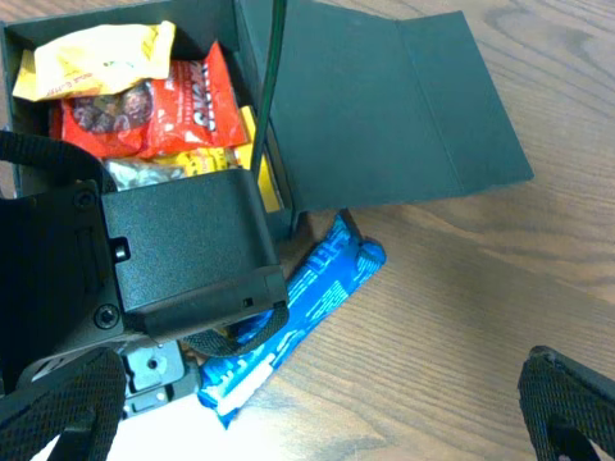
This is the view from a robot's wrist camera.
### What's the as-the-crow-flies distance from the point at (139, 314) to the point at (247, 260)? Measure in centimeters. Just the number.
3.7

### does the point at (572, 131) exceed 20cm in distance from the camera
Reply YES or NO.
YES

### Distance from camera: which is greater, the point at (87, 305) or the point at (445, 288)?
point at (445, 288)

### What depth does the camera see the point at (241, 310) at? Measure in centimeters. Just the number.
15.1

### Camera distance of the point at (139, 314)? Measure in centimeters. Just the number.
13.0

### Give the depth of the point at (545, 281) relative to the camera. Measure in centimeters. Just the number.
37.2

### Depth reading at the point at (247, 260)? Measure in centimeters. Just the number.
13.5

